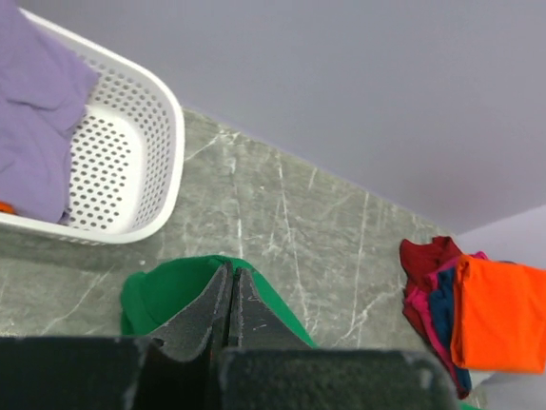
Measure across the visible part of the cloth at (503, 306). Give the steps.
True span ≈ 19.3 cm
Edge pixels: (497, 369), (508, 263)
Span in pixels = √((508 - 497)² + (369 - 263)²) = 107 px
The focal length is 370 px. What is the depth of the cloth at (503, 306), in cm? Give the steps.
Depth = focal length × true span / span in pixels = 370 × 19.3 / 107 = 66.7 cm
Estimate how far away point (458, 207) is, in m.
0.860
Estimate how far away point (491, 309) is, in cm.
66.3
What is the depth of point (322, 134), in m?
0.653
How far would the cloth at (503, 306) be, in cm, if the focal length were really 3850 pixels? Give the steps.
Depth = focal length × true span / span in pixels = 3850 × 19.3 / 107 = 694.4 cm
